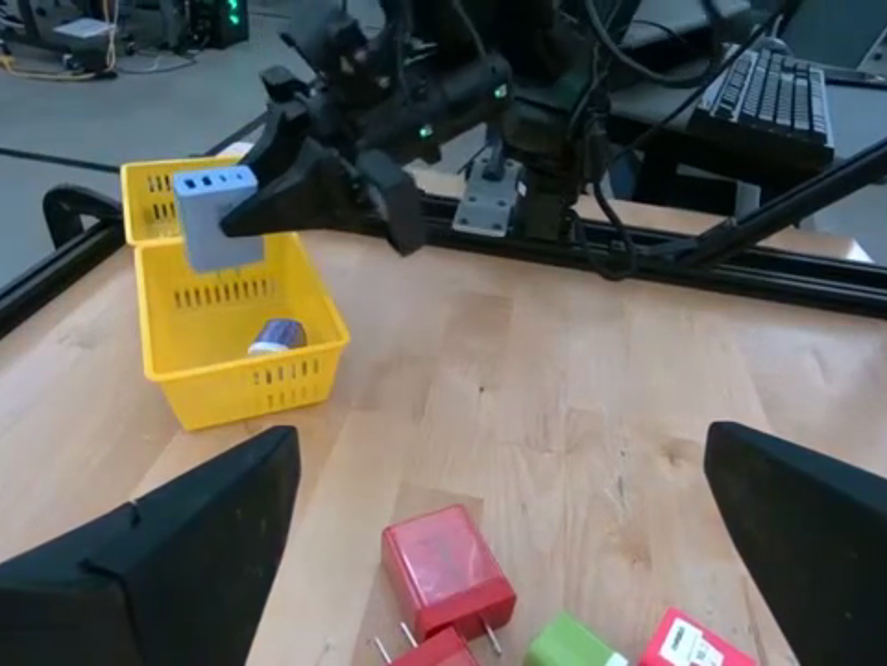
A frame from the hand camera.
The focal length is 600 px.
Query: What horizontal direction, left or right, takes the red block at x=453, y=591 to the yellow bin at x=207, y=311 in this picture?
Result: left
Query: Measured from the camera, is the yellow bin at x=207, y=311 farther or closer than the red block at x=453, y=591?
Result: farther
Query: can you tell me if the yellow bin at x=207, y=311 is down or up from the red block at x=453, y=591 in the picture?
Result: up
